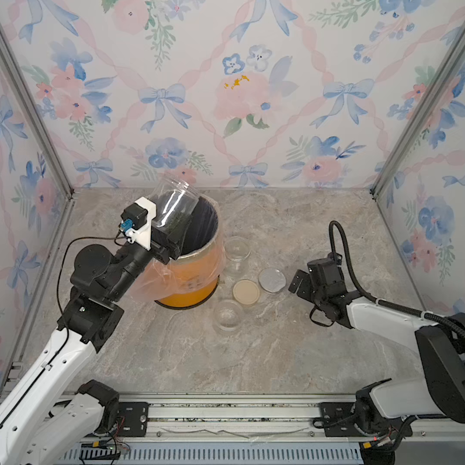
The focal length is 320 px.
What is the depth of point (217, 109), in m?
1.02
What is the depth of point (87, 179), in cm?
124.3
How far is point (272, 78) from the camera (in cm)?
94.4
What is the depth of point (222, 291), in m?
0.97
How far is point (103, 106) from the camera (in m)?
1.01
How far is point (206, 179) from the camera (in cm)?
123.6
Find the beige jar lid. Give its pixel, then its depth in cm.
(246, 292), 95.4 cm
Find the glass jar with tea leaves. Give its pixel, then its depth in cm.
(237, 250), 94.2 cm
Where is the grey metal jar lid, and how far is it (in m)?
(272, 280), 0.990 m
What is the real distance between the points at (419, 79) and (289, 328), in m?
0.81
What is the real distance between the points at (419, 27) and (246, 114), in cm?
49.2
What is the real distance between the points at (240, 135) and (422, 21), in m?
0.55
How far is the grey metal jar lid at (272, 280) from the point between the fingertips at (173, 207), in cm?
48.9
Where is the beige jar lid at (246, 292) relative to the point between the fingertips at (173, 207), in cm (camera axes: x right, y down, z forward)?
18.3, 23.5, 31.8
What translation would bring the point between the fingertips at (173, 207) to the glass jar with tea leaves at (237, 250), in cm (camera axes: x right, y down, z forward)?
15.7, 10.8, 30.5
